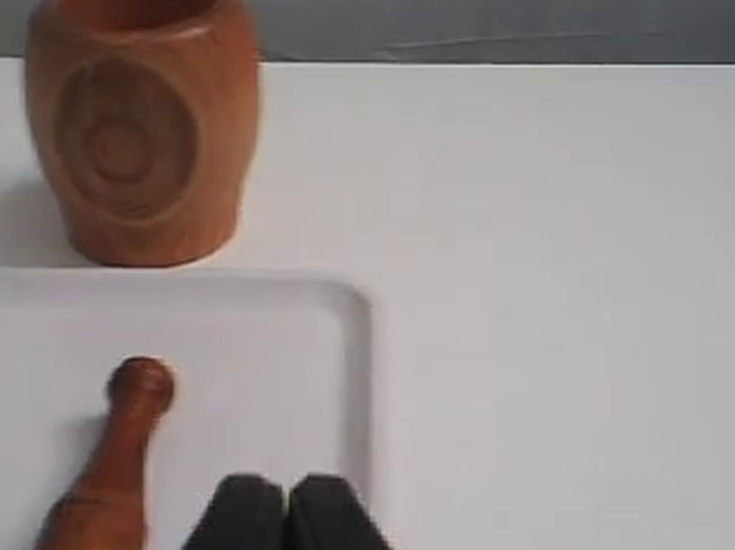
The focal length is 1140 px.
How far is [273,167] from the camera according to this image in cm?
62.4

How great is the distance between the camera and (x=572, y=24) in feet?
2.71

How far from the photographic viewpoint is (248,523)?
10.1cm

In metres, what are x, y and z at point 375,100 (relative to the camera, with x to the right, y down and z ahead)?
(0.005, -0.108, 0.707)

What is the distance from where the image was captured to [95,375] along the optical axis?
1.493 feet

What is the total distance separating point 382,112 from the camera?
2.266 ft

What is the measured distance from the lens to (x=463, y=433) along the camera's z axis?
0.44m

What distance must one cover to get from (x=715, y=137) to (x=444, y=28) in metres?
0.23

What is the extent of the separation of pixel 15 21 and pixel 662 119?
445 mm

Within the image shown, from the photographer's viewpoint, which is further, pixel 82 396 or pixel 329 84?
pixel 329 84

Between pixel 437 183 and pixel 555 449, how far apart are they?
0.22 m

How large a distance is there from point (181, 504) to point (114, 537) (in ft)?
0.14

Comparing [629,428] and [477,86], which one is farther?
[477,86]

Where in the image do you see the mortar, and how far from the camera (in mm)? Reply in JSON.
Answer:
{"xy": [144, 112], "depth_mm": 476}

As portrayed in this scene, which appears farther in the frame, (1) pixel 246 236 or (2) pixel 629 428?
(1) pixel 246 236

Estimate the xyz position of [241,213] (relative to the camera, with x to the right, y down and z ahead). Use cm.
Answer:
(-6.4, -3.1, 57.9)

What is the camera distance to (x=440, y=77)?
2.423 feet

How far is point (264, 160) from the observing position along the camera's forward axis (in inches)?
24.87
